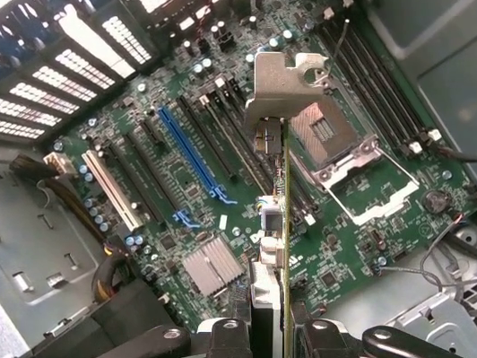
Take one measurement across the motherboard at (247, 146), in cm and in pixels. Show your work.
Physical size ≈ 29.4 cm
Opposite edges: (175, 35), (344, 295)
Size in pixels = √((344 - 175)² + (295 - 35)²) = 310 px
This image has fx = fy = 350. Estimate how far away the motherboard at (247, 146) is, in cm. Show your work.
Depth = focal length · physical size / size in pixels = 350 · 29.4 / 310 = 33.2 cm
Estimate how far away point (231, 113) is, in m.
0.333
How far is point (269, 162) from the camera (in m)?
0.332
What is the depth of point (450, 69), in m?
0.270
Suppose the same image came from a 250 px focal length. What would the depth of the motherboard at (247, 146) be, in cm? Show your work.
Depth = focal length · physical size / size in pixels = 250 · 29.4 / 310 = 23.7 cm
